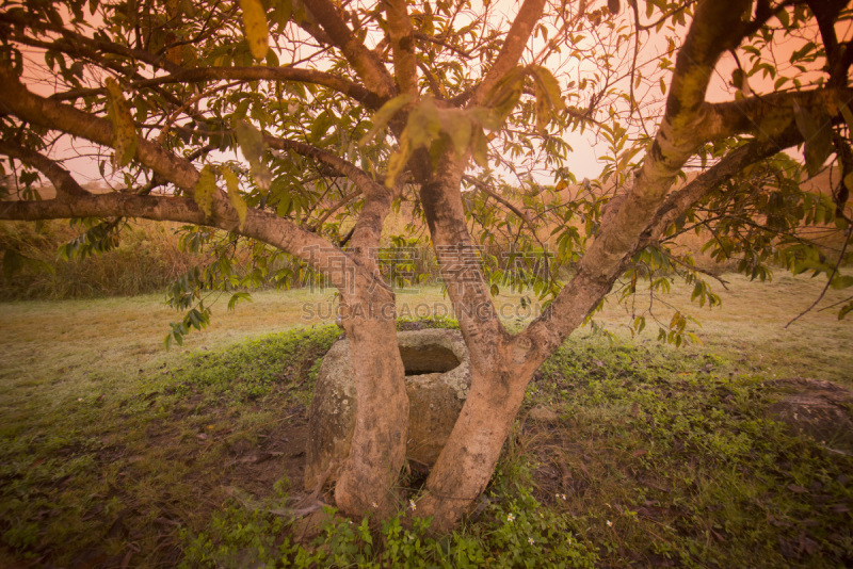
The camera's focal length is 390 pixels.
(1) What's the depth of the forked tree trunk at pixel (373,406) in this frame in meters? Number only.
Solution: 2.31
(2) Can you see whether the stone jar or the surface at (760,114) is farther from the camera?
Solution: stone jar
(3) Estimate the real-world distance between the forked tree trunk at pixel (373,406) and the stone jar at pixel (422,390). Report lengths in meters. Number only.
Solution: 0.69
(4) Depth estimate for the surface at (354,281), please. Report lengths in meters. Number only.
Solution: 2.20
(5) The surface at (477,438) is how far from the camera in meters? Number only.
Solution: 2.33
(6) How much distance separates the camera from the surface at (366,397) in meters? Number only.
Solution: 2.31
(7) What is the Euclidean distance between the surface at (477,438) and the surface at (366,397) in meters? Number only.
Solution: 0.70
